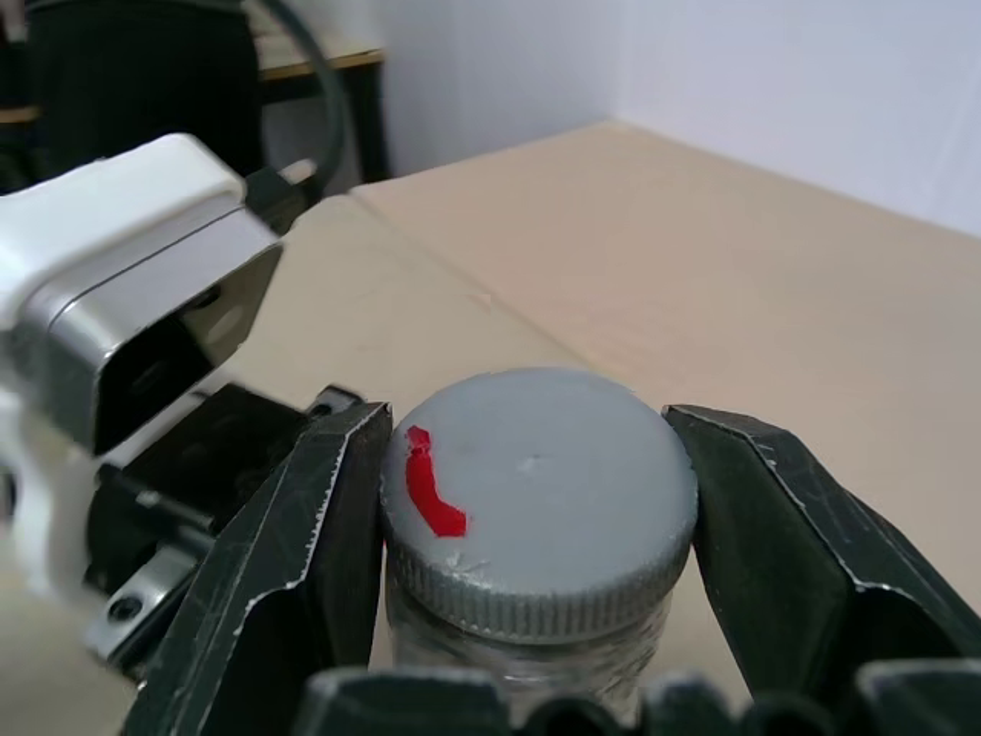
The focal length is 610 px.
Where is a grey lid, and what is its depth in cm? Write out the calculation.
Pixel: (537, 489)
Edge pixels: (383, 519), (695, 493)
Size in the image = sqrt((695 - 383)**2 + (519 - 493)**2) = 313 px
Actual size ~ 4.3 cm
Distance from the camera = focal length * actual size / size in the image = 610 * 4.3 / 313 = 8.4 cm
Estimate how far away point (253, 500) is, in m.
0.069
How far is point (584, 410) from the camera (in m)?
0.096
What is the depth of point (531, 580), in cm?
7.3
